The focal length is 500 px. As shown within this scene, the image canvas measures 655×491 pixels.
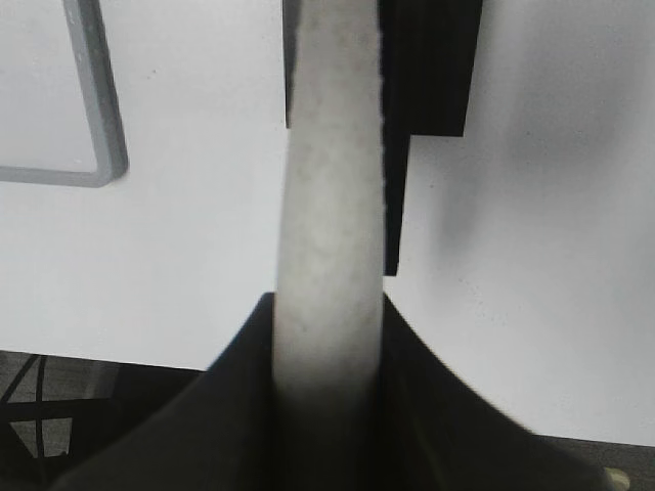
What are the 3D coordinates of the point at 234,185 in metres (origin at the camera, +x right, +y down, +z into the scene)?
(-0.047, -0.020, 0.246)

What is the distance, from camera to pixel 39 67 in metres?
0.22

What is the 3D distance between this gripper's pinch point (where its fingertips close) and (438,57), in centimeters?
13.1

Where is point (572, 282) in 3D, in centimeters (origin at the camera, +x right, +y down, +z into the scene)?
(12.2, 2.9, 25.4)

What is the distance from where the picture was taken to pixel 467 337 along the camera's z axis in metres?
0.28

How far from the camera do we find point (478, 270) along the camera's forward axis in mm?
256

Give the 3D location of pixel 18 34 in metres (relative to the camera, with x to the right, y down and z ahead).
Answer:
(-0.132, -0.081, 0.215)

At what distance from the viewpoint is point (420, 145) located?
22.6 cm

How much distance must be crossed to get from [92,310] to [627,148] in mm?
292

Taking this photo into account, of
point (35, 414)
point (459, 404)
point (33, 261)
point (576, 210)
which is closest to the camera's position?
point (459, 404)

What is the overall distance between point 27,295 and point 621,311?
32.9cm

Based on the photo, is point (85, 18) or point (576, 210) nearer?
point (85, 18)

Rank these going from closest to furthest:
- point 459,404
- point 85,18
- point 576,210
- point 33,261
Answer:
point 459,404
point 85,18
point 576,210
point 33,261

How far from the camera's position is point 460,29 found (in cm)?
19.6

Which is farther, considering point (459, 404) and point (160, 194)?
point (160, 194)

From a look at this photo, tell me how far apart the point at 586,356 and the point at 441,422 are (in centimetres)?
24.8

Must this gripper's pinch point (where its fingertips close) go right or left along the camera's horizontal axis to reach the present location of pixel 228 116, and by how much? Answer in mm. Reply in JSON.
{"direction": "left", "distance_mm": 45}

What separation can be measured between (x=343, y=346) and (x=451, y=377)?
0.02 meters

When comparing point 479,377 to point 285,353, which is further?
point 479,377

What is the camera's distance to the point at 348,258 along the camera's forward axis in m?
0.08

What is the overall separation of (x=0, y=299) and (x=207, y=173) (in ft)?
0.54

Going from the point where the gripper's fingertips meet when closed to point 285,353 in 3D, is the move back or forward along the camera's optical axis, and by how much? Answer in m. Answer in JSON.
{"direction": "back", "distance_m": 0.035}

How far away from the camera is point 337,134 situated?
0.08 metres

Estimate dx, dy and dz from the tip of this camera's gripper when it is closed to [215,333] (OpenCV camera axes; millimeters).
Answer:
(-66, 39, 177)

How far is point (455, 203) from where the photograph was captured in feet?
0.78

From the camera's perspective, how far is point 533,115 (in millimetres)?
214

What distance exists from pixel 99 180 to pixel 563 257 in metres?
0.23
